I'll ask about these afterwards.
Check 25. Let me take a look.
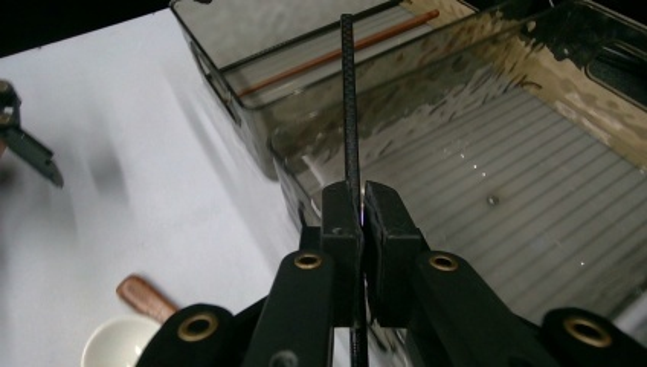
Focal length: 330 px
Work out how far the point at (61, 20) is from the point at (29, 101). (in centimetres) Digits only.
16
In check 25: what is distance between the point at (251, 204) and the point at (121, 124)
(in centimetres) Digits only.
16
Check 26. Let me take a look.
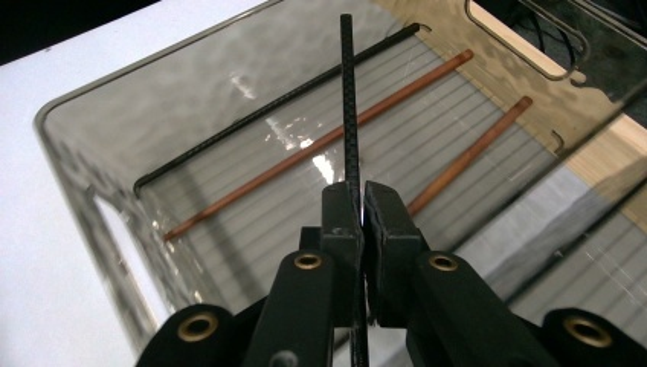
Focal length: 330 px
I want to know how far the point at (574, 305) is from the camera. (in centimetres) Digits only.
18
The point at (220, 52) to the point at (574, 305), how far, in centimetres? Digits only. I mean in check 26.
24
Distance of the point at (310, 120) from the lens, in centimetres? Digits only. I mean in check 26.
23
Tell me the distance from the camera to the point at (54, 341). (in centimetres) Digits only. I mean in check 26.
18
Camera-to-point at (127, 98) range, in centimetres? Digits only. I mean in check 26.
17
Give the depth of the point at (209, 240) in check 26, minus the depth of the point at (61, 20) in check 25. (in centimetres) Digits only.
-21
